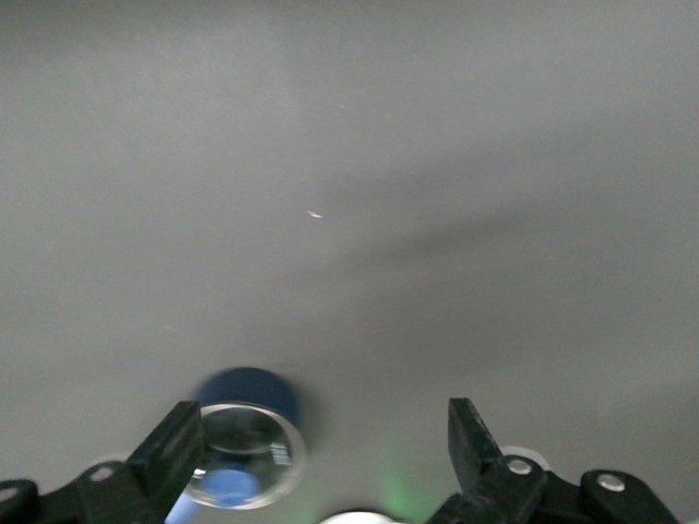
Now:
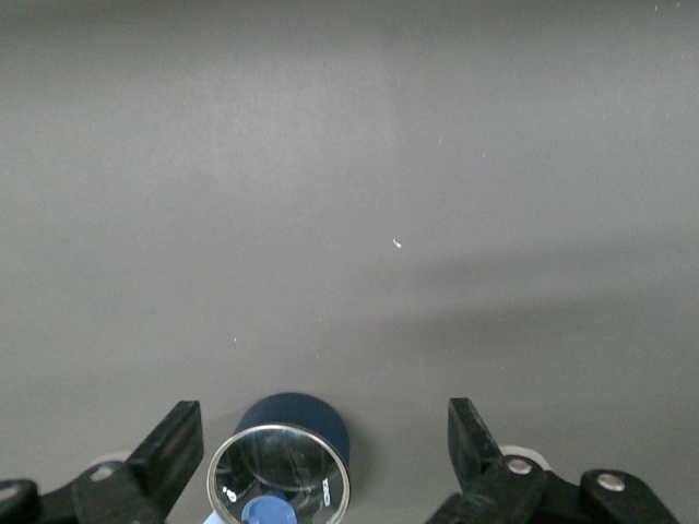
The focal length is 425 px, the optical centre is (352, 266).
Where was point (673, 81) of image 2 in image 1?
[560, 25]
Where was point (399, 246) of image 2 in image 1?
[317, 216]
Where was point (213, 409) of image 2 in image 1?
[161, 394]
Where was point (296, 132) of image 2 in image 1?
[192, 112]
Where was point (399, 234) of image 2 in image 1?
[315, 206]
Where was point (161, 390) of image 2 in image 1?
[104, 385]
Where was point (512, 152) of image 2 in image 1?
[415, 110]
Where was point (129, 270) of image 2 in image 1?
[42, 275]
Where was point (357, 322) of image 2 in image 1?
[287, 294]
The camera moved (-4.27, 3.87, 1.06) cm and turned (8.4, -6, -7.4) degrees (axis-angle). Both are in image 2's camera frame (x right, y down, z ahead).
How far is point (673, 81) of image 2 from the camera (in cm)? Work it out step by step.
In image 1: (560, 25)
Lens distortion: small
Without the rotation = (560, 25) rotated by (-8.4, 6, 7.4) degrees = (628, 120)
Parallax in x = 628 - 673 = -45 px
Pixels from centre = 628 - 352 = 276 px
Depth = (focal length · move right - pixels from centre · move ahead) / parallax = (425 · (-4.27) - 276 · 1.06) / (-45) = (-1814.75 - 292.56) / (-45) = -2107.31 / (-45) = 46.8 cm
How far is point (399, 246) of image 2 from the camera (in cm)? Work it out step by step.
In image 1: (317, 216)
Lens distortion: small
Without the rotation = (317, 216) rotated by (-8.4, 6, 7.4) degrees = (364, 277)
Parallax in x = 364 - 399 = -35 px
Pixels from centre = 364 - 352 = 12 px
Depth = (focal length · move right - pixels from centre · move ahead) / parallax = (425 · (-4.27) - 12 · 1.06) / (-35) = (-1814.75 - 12.72) / (-35) = -1827.47 / (-35) = 52.2 cm
